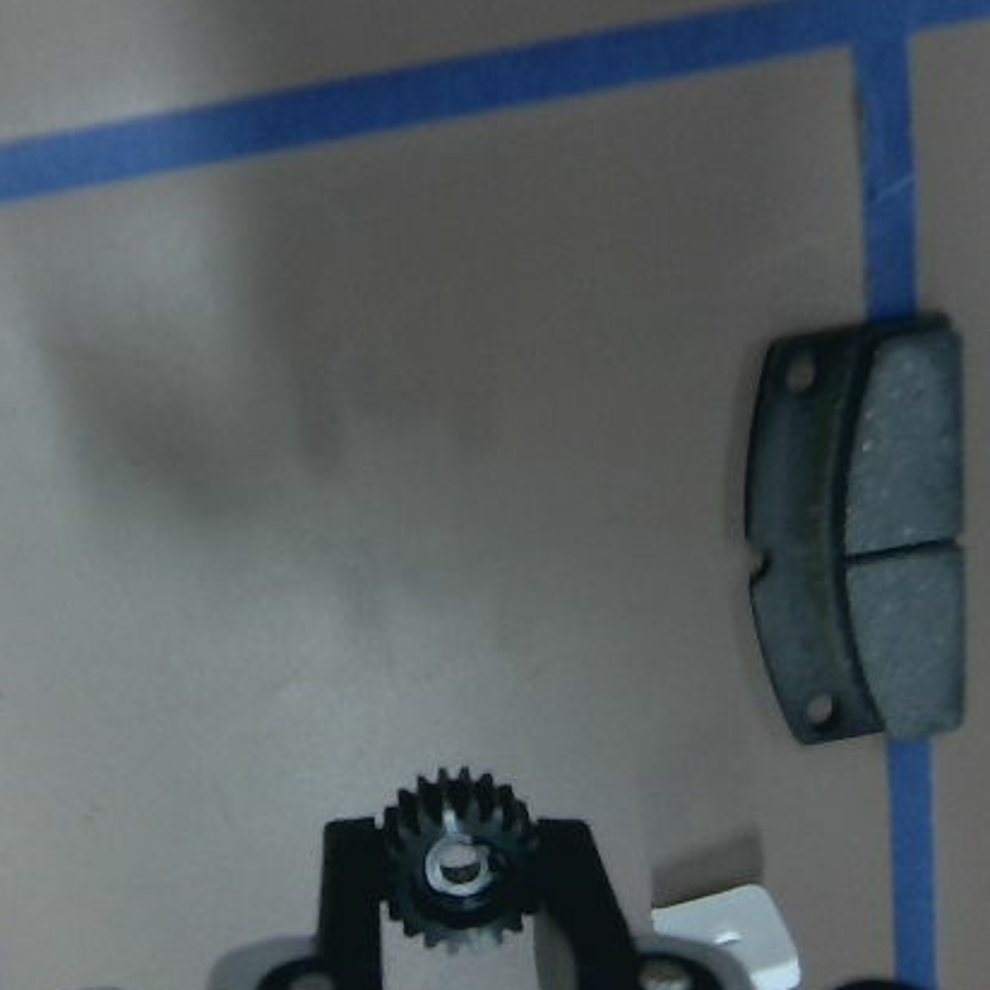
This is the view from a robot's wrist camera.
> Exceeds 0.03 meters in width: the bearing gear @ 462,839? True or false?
false
